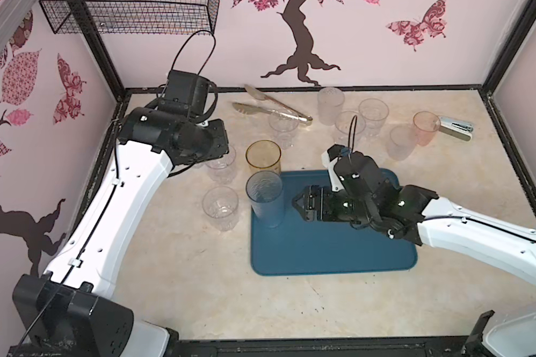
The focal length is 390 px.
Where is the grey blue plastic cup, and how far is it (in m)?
(264, 188), 0.910 m
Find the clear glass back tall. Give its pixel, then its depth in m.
(331, 100), 1.119 m
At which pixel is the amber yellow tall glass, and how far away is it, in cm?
(261, 154), 91.9 cm
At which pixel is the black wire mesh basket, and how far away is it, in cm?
(176, 1), 81.1 cm
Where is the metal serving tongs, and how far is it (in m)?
(248, 109), 1.169 m
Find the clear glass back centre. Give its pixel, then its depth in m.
(284, 128), 1.120 m
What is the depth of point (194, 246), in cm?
92.0
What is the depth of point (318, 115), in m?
1.144
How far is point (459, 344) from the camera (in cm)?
77.8
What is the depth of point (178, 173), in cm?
63.0
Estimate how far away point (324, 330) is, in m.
0.803
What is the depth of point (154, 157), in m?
0.490
